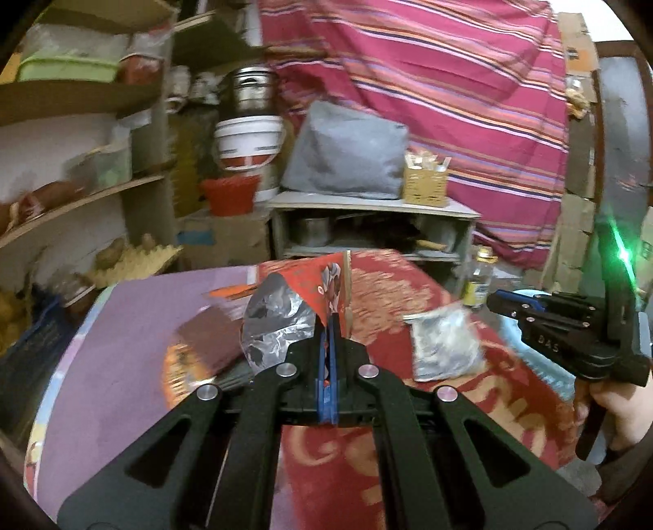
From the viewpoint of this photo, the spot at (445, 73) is 0.88 m away.
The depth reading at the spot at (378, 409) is 0.06 m.
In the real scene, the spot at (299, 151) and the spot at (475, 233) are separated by 1.01 m, point to point.
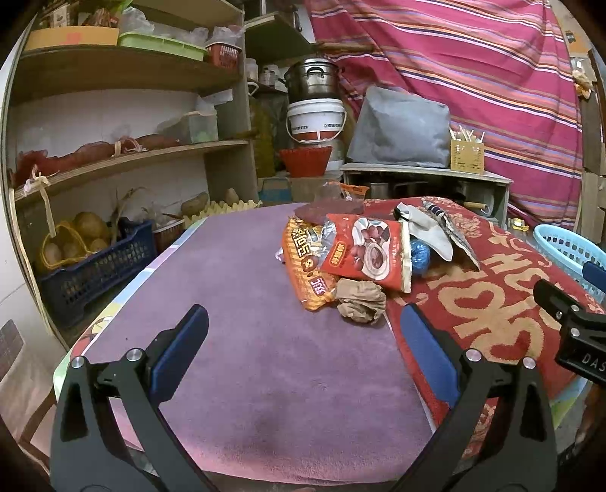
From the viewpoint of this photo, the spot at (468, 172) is 0.74 m away.
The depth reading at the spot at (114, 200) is 0.56 m.
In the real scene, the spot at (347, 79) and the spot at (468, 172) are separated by 0.84 m, point to point.
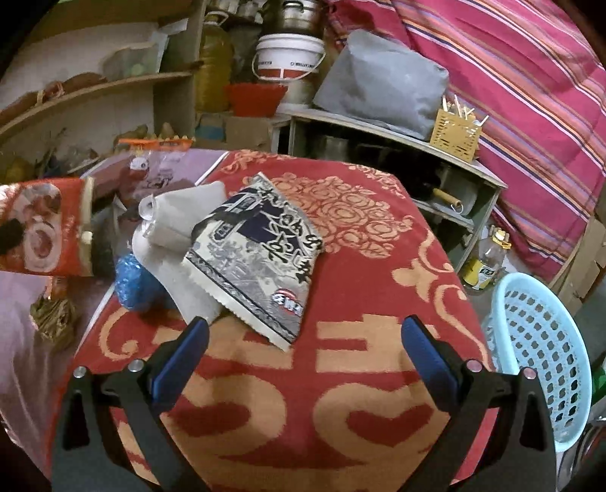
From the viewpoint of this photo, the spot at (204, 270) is 0.12 m away.
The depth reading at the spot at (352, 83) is 0.67 m.
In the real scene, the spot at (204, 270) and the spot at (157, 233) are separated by 0.04 m, point to point.
